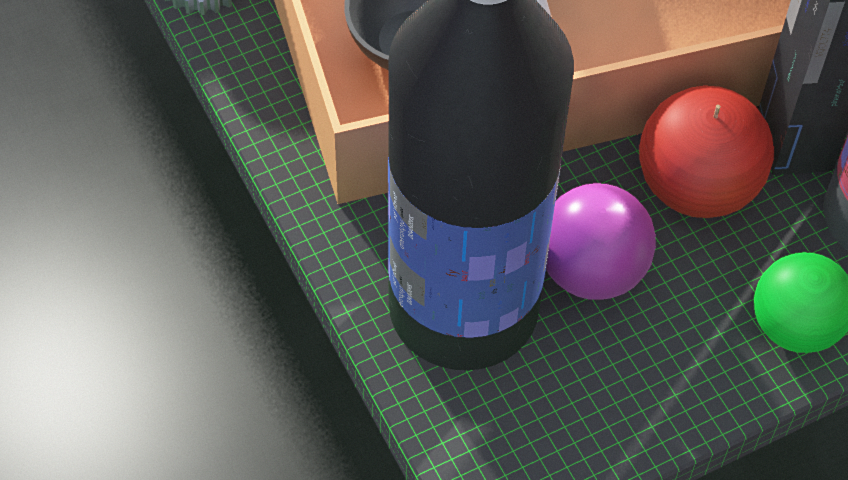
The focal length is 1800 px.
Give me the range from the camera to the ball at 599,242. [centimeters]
~100.3 centimeters
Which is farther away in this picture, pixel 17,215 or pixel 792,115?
pixel 17,215
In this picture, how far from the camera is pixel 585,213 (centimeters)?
~100.8 centimeters
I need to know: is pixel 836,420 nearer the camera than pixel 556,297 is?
no
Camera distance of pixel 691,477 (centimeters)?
~102.0 centimeters
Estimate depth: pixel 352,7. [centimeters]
~112.4 centimeters
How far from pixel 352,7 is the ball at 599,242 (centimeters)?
~23.7 centimeters
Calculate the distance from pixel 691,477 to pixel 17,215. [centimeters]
~119.7 centimeters
